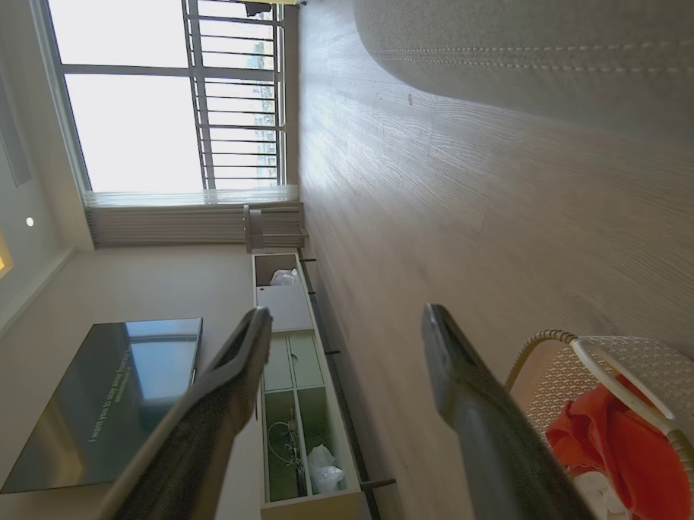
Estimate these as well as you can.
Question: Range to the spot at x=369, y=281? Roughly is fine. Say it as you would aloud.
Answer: Five feet

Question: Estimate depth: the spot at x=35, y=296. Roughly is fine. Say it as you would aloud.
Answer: Nine feet

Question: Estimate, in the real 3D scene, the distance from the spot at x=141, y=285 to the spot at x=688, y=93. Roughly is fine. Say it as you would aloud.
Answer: Eleven feet

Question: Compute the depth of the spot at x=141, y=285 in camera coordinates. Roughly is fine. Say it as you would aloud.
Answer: Ten feet

